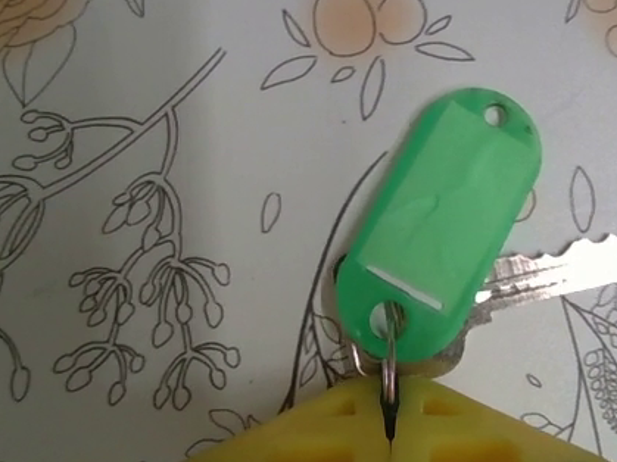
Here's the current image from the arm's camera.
**Question:** In a 1x2 grid whose cells are indexed by increasing x, which cell contains the blade, column 1 or column 0?
[A] column 0
[B] column 1
**Answer:** B

**Question:** Which way should I push the blade to get it closer to the green key at (441, 234): right or left, from the camera's view?
[A] right
[B] left
**Answer:** B

**Question:** If a pan meant to centre the green key at (441, 234) went the wrong way, which edge of the view would the green key at (441, 234) drift toward, left or right?
[A] right
[B] left
**Answer:** A

